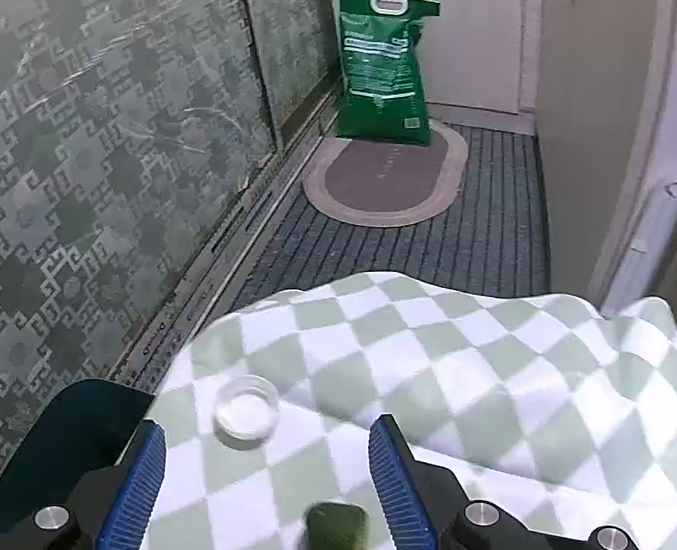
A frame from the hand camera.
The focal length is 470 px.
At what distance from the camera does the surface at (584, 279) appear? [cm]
Its depth is about 56.3cm.
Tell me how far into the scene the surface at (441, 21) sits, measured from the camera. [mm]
It's 1134mm away.
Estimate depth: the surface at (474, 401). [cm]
Approximately 20.3cm.
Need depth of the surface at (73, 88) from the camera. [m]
It's about 0.461m away.
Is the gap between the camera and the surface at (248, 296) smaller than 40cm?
No
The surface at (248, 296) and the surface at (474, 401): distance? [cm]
That's roughly 73.7cm.
